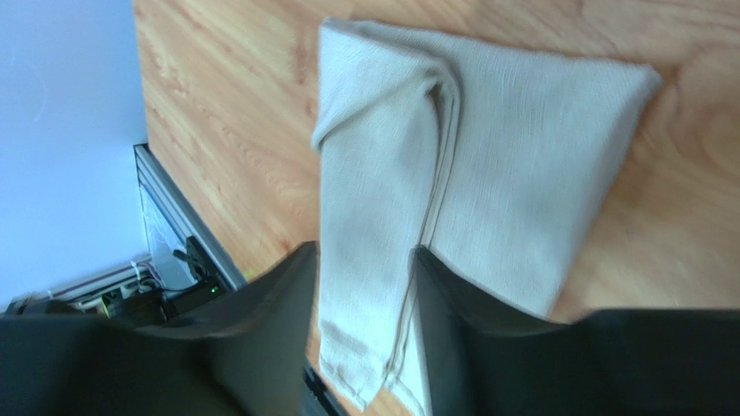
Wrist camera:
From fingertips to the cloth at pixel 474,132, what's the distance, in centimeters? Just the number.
8.0
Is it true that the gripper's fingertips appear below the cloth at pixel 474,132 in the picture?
yes
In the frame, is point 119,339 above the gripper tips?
no
